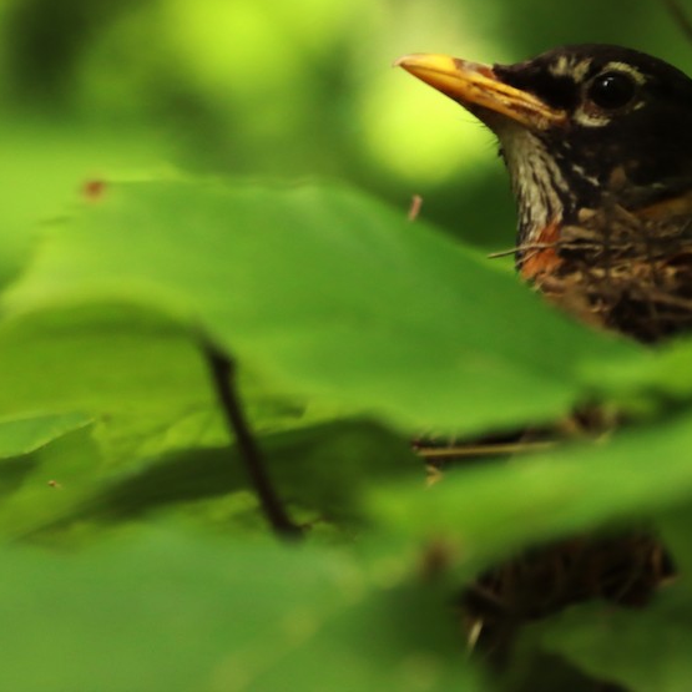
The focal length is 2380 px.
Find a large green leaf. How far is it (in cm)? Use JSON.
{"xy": [319, 296], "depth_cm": 39.6}
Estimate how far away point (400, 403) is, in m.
0.37
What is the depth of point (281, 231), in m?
0.41
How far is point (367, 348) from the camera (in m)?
0.39
